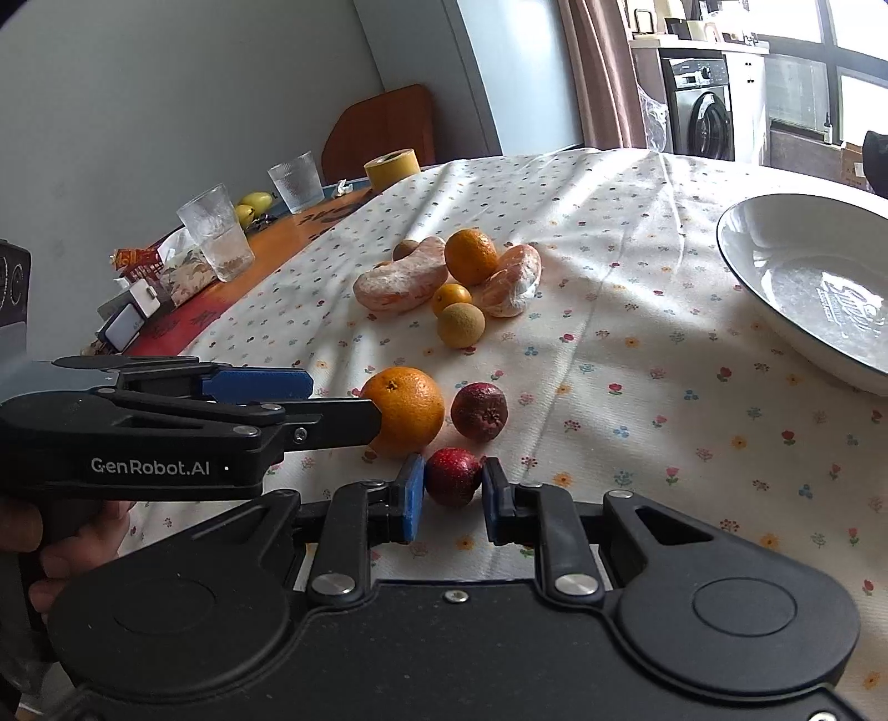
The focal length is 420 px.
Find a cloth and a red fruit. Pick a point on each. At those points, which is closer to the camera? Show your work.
Cloth: pixel (642, 374), depth ~ 18.9 cm
Red fruit: pixel (451, 469), depth ~ 13.0 cm
Compare the depths: 13.0 < 18.9
Answer: red fruit
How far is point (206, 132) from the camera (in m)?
0.953
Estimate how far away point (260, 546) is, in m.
0.063
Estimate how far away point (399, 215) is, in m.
0.461
